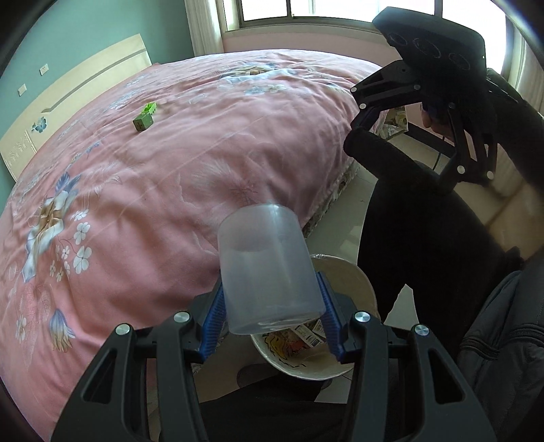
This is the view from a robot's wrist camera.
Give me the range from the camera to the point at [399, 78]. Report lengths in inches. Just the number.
5.4
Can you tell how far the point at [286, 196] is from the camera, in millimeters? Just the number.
276
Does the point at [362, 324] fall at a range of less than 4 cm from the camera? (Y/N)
N.
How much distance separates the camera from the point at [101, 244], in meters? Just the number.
0.163
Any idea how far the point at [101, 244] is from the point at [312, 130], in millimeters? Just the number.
319
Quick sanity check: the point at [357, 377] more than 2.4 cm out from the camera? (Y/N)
Y.
